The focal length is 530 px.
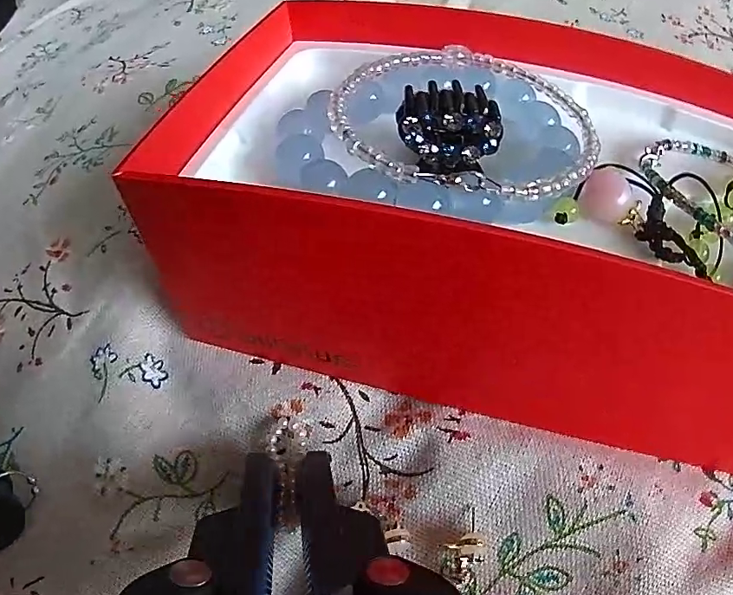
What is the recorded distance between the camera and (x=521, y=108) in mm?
124

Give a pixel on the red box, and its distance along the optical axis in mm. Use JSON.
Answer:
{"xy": [530, 322], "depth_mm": 92}

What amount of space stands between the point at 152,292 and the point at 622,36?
24.6 centimetres

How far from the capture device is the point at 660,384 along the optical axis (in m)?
0.091

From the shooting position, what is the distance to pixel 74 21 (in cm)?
35.3

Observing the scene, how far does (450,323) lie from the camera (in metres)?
0.099

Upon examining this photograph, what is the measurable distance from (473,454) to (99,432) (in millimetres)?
92

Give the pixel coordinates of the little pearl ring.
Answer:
(288, 443)

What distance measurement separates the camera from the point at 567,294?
0.274 ft

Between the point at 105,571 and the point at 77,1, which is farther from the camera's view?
the point at 77,1

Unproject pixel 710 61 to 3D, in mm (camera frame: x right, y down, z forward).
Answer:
(180, -122, 213)

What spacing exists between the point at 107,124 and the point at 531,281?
7.59 inches

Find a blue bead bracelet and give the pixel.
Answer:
[340, 179]

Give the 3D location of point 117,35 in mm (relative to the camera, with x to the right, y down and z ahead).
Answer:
(-144, -164, 271)

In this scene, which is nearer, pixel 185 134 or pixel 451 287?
pixel 451 287

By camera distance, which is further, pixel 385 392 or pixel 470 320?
pixel 385 392

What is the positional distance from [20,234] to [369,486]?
150 millimetres

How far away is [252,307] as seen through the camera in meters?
0.116

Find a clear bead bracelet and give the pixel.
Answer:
(461, 123)

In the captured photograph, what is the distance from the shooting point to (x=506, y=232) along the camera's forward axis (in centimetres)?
8.0

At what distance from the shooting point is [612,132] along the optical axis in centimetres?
12.9
